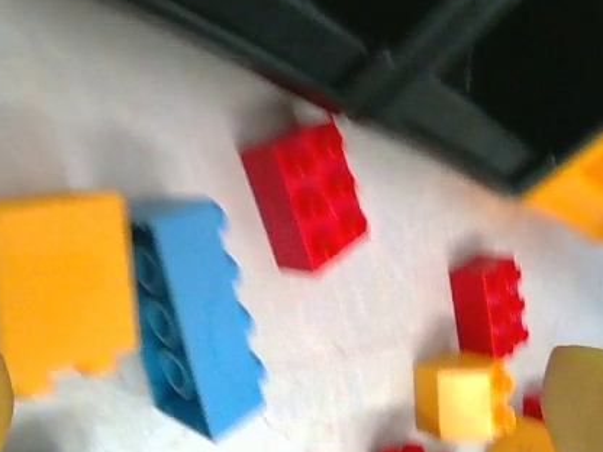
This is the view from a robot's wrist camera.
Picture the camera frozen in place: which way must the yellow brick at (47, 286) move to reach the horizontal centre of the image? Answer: right
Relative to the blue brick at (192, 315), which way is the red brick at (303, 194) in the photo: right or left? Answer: right
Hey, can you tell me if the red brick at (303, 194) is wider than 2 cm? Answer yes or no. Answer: yes
